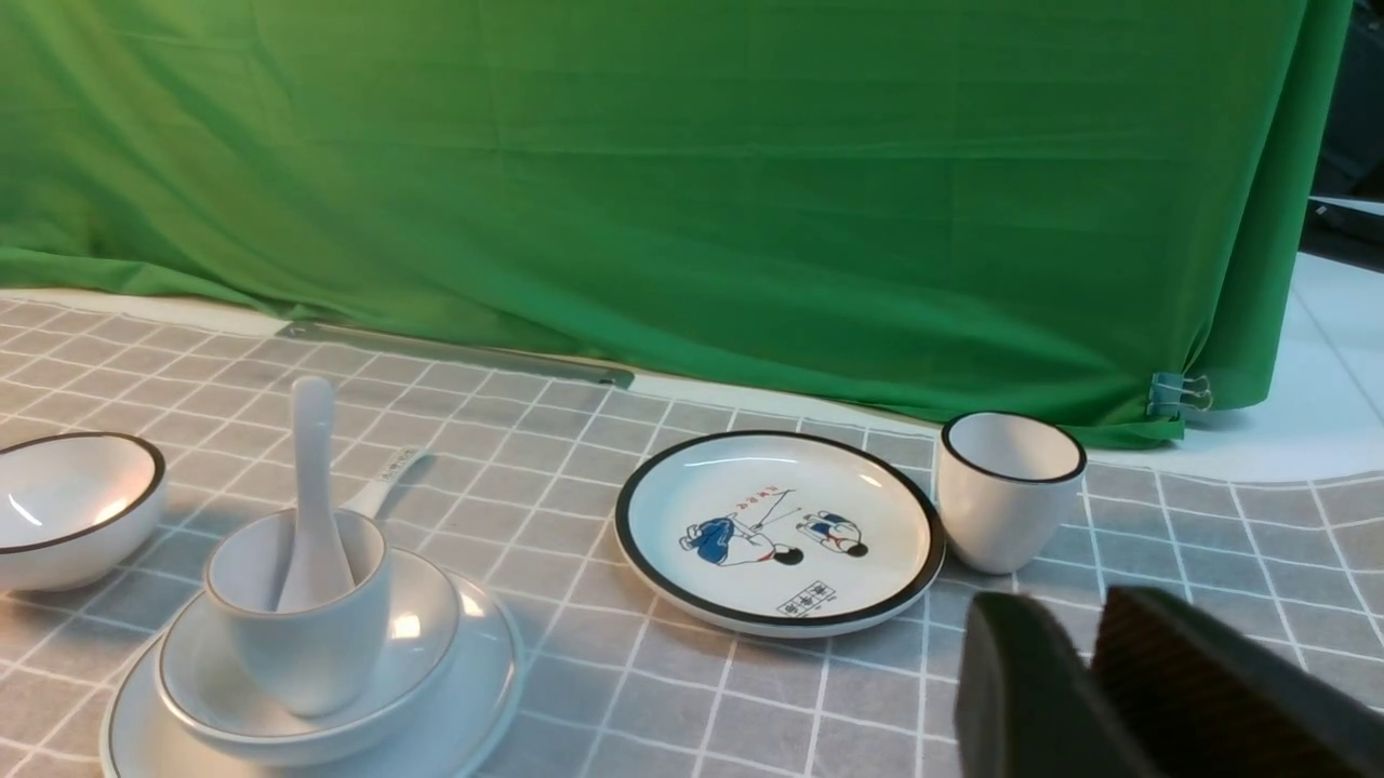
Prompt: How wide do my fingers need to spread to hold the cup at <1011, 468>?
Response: Close to 2.9 inches.

